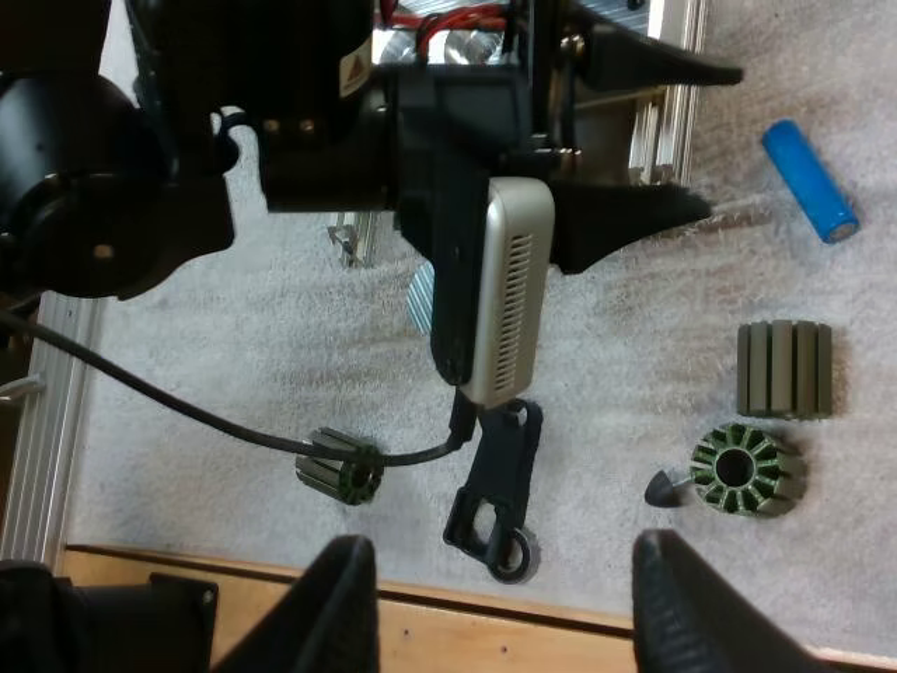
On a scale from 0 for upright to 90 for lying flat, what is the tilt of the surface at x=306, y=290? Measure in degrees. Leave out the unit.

90

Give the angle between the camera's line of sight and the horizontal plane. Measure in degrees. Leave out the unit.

51

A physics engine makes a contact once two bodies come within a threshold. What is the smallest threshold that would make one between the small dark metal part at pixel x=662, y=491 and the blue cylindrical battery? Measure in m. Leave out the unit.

0.131

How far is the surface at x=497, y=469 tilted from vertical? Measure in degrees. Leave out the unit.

84

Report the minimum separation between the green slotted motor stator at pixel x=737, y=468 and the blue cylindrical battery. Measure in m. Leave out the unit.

0.093

